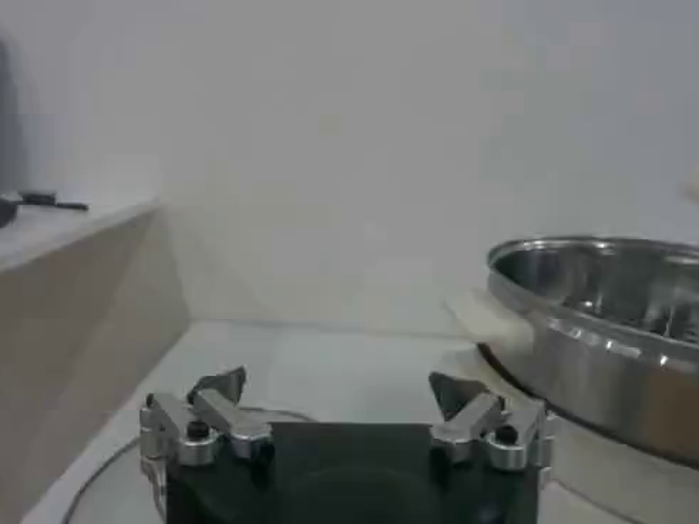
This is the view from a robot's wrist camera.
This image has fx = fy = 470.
Estimate the distance between the camera and pixel 629,126. (in cm) -> 66.7 centimeters
What's the distance from my viewpoint to pixel 157,352? (in cm) -> 81.2 centimeters
Order pixel 64,443 and pixel 595,423 by distance to the camera: which is closest? -> pixel 595,423
Estimate the camera's range to pixel 180,49. (in cm) -> 68.5 centimeters
For this photo, is pixel 676,406 or pixel 57,147 closer to the camera? -> pixel 676,406
